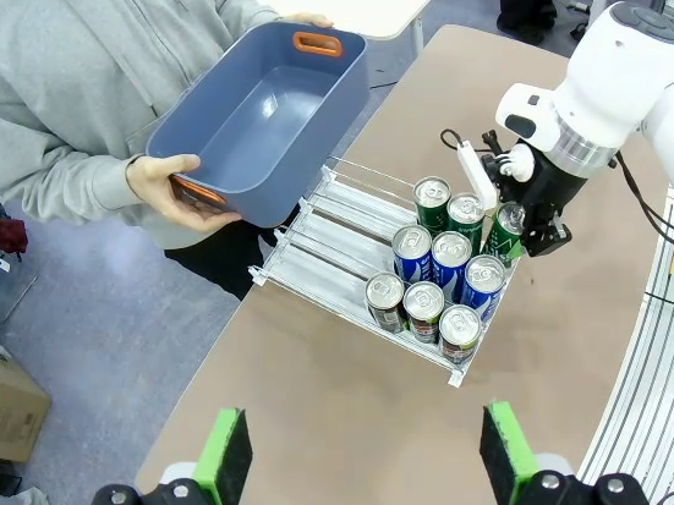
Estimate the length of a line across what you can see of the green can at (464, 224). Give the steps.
True size ≈ 4.7 cm
Opposite edges: (448, 224), (482, 224)
Apparent size = 482 − 448 = 34 px
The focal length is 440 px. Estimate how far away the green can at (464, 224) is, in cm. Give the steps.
Distance = focal length × true size ÷ apparent size = 440 × 4.7 ÷ 34 = 60.8 cm
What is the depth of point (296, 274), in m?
0.72
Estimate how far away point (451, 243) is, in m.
0.56
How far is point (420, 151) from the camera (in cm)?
79.0
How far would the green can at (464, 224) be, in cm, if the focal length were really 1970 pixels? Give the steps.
Distance = focal length × true size ÷ apparent size = 1970 × 4.7 ÷ 34 = 272.3 cm
